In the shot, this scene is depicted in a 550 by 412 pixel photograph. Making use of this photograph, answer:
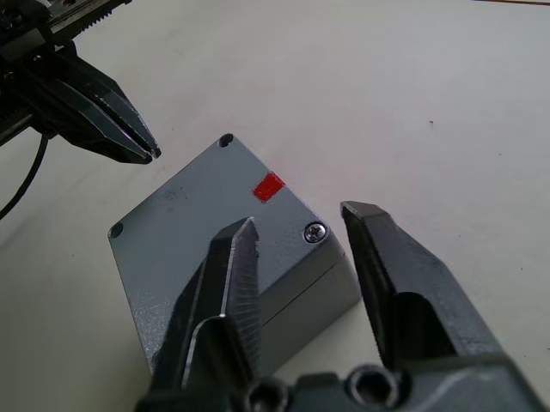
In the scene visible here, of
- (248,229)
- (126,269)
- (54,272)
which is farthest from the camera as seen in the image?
(54,272)

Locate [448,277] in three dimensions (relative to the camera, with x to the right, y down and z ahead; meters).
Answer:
(0.033, 0.014, 0.064)

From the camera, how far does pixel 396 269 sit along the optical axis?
66 millimetres

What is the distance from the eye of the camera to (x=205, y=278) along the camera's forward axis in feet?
0.24

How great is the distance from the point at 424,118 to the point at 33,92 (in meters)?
0.19

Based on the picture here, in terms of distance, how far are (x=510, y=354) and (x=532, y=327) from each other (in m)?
0.01

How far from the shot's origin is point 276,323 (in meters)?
0.12

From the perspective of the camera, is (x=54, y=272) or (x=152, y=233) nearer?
(x=152, y=233)

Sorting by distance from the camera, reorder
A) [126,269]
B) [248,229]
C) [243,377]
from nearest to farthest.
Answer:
1. [243,377]
2. [248,229]
3. [126,269]

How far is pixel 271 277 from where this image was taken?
0.355 feet

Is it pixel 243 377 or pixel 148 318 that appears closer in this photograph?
pixel 243 377

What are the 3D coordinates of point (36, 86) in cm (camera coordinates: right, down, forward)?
(-10.0, -4.9, 13.9)

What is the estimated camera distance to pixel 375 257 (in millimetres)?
70

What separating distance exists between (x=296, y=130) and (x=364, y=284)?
14.4 centimetres

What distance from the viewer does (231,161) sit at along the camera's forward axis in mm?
135

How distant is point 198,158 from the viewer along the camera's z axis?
143mm

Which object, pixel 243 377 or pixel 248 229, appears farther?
pixel 248 229

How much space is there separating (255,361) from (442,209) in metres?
0.11

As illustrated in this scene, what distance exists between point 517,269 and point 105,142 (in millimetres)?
172

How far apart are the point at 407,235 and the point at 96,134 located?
0.424ft

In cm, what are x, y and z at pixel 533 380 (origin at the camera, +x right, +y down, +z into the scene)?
(8.5, 5.8, 10.9)

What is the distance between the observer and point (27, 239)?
254 millimetres

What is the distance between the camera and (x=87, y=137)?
0.14 metres
